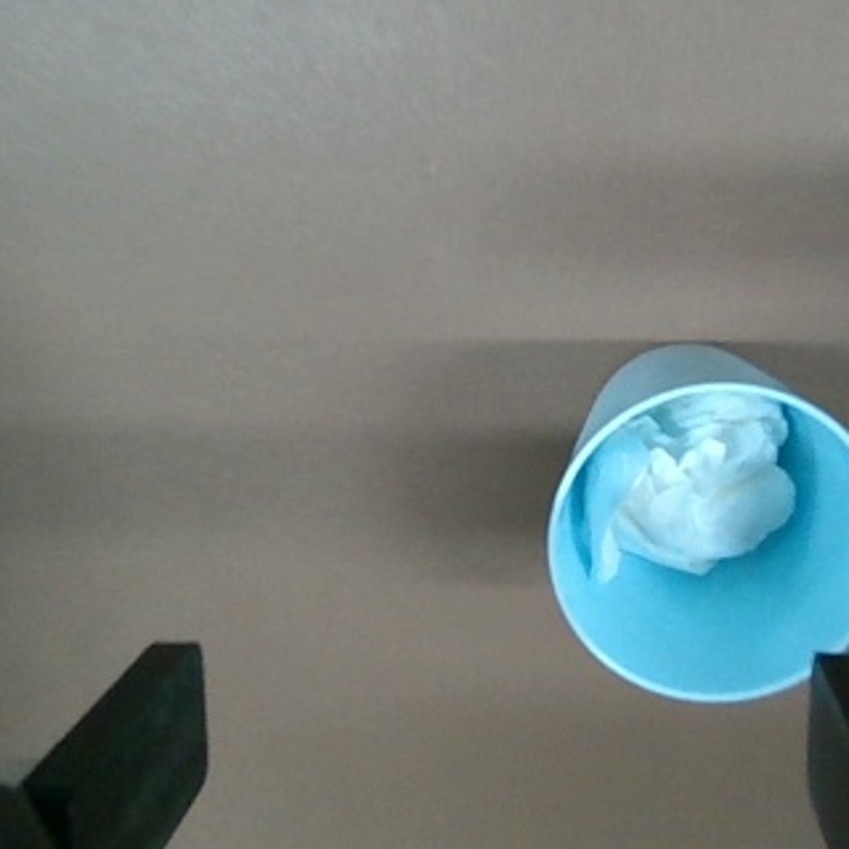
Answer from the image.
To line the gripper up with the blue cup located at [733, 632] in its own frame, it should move 5.1 cm right and 2.6 cm down.
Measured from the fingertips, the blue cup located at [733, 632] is 11.1 cm away.
